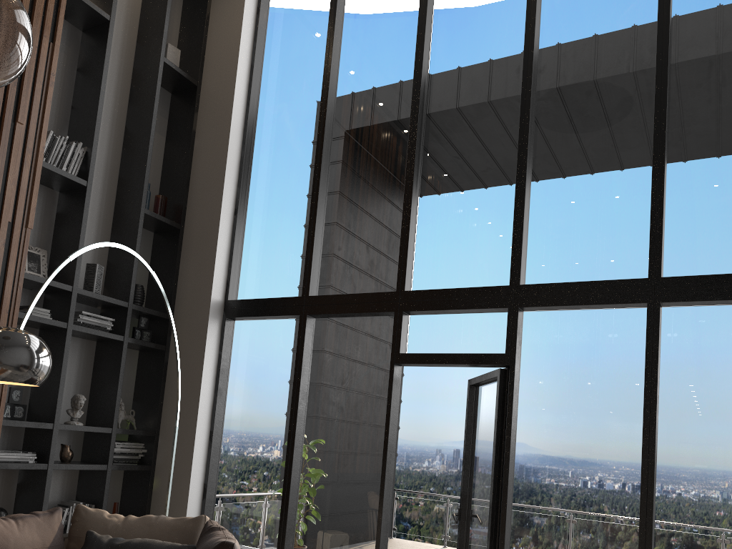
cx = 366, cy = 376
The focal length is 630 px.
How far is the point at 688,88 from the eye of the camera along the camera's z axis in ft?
12.9

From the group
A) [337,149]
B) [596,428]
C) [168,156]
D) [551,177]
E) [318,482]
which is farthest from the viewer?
[168,156]

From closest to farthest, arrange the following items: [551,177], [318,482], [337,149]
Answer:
[551,177] < [318,482] < [337,149]

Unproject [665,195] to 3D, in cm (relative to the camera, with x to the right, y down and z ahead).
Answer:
(187, -113, 391)

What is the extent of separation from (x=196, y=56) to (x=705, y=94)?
14.1ft

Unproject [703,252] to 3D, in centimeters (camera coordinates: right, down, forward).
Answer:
(203, -74, 376)

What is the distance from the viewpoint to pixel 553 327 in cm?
414

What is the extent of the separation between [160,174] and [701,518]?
5.16m

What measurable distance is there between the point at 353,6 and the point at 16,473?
4.67m

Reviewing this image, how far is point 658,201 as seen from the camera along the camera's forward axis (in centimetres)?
383

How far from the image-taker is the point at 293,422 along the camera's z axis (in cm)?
493

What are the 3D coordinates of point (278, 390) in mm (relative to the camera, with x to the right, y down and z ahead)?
(-724, 118, 5175)

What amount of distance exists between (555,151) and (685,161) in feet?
2.69

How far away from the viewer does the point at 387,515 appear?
4517 mm

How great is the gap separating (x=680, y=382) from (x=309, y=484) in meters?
2.72

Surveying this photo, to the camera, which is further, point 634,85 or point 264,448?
point 264,448

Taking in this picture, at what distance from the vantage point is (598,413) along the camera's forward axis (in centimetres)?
393

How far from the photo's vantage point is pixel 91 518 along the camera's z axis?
3.51 m

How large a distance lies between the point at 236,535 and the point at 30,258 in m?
2.65

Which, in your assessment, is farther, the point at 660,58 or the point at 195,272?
the point at 195,272

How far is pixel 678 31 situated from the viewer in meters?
4.01

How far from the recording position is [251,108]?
567 centimetres

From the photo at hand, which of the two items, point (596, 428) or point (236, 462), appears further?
point (236, 462)
